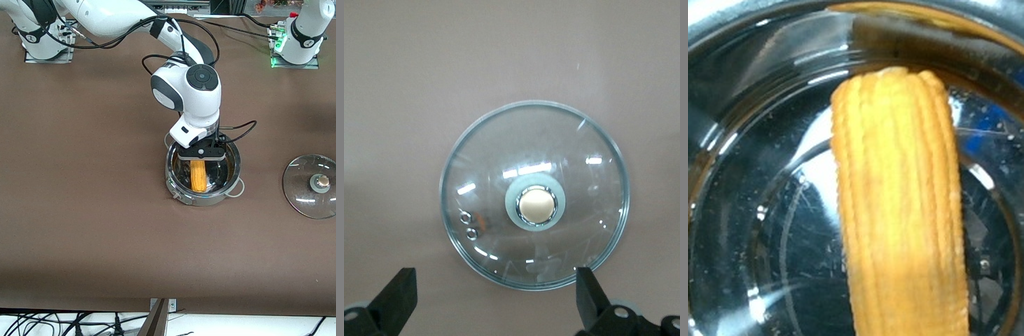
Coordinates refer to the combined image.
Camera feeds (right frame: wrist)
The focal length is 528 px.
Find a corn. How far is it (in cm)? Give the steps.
Location: (902, 252)
Edges: (844, 266), (964, 252)
Size in the image = sqrt((964 - 844)^2 + (266 - 252)^2) = 121 px
True size: about 4.3 cm
Distance = focal length * true size / size in the image = 528 * 4.3 / 121 = 18.8 cm
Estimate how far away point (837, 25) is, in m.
0.18
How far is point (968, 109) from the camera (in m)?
0.21
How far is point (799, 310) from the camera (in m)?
0.24
